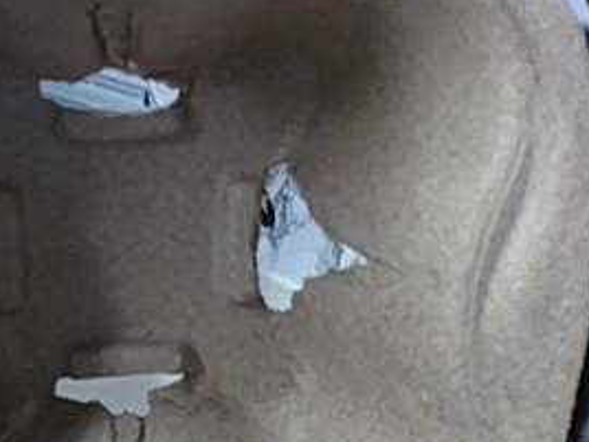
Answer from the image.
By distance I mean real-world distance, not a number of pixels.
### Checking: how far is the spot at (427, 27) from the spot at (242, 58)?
roughly 2.5 cm

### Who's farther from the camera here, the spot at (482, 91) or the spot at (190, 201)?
the spot at (190, 201)

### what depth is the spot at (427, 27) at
roughly 8.0 cm

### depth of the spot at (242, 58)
roughly 9.5 cm

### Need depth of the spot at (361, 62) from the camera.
roughly 9.0 cm

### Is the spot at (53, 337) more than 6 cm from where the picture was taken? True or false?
true

